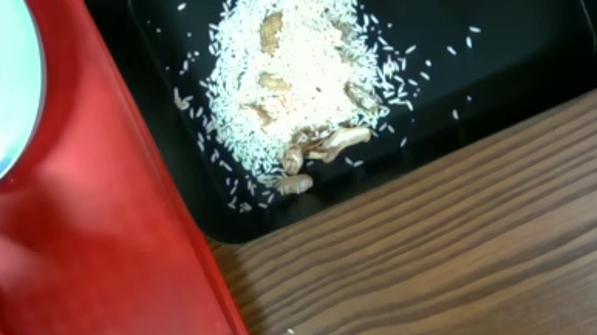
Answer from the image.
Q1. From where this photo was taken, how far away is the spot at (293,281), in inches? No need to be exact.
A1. ~13in

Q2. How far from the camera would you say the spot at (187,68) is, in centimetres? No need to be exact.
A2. ~32cm

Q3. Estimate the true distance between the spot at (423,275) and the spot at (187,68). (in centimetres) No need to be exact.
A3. ~20cm

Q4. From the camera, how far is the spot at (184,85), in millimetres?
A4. ~323mm

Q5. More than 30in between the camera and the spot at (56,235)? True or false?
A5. false

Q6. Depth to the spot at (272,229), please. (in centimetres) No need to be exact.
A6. ~30cm

